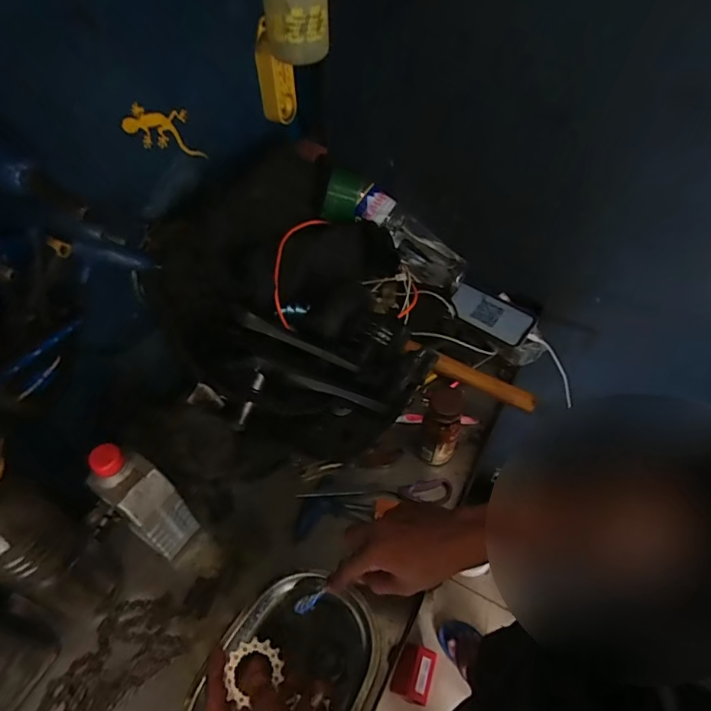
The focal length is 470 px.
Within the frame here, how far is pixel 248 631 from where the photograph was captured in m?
0.525

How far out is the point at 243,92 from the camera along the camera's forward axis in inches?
24.05

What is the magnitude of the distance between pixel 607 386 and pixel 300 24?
2.391ft

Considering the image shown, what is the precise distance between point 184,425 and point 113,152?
1.085 ft

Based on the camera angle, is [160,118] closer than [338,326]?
Yes

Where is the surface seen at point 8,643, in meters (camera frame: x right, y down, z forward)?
(-0.321, 0.266, 0.437)

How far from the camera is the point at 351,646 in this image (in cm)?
52.3

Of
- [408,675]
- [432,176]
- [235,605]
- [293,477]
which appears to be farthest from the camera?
[408,675]

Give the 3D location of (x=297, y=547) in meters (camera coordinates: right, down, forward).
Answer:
(-0.072, 0.236, 0.582)

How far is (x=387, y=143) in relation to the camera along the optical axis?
2.319 feet

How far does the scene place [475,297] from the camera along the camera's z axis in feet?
2.626

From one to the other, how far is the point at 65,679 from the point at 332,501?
336mm

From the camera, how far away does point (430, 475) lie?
25.54 inches

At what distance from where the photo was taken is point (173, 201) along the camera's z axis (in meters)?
0.557

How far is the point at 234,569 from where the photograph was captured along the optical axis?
0.572m

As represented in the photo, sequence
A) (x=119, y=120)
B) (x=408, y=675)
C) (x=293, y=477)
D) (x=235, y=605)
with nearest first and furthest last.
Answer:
1. (x=119, y=120)
2. (x=235, y=605)
3. (x=293, y=477)
4. (x=408, y=675)

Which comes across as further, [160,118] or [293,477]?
[293,477]

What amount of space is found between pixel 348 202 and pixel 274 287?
7.70 inches

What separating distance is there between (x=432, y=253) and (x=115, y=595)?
2.163ft

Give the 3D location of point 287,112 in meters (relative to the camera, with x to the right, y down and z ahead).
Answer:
(-0.096, -0.342, 0.665)

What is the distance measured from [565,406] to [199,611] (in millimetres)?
660

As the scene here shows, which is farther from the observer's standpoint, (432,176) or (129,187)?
(432,176)

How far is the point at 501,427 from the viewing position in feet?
2.929
